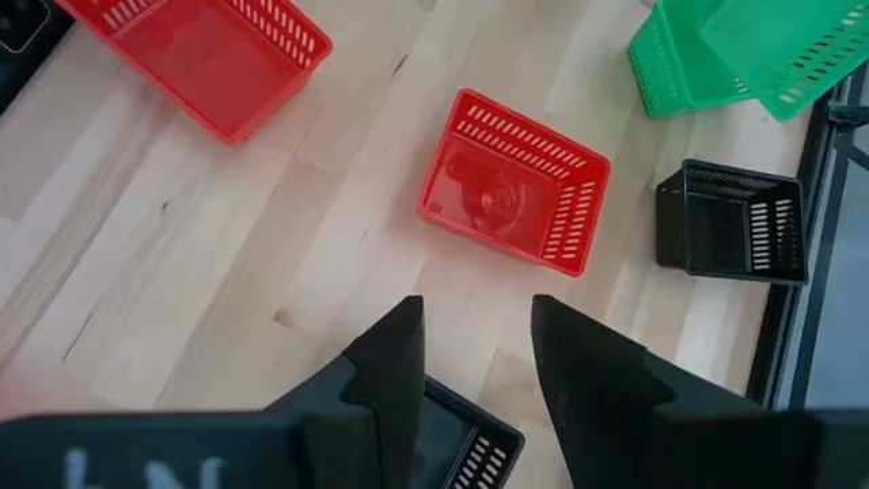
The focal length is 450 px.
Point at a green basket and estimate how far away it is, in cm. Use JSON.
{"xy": [792, 42], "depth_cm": 37.0}
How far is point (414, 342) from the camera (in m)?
0.084
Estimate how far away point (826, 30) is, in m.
0.357
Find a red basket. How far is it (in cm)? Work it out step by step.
Position in the image: (513, 188)
Edges: (439, 150), (597, 216)
Span in the image = √((597 - 439)² + (216 - 150)²) = 171 px
Actual span ≈ 15.1 cm
Distance = focal length × actual span / span in the image = 450 × 15.1 / 171 = 39.7 cm
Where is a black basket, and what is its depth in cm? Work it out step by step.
Position in the image: (728, 208)
Edges: (657, 213), (803, 228)
Span in the image = √((803 - 657)² + (228 - 213)²) = 147 px
Actual span ≈ 15.8 cm
Distance = focal length × actual span / span in the image = 450 × 15.8 / 147 = 48.4 cm
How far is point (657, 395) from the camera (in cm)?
6.0
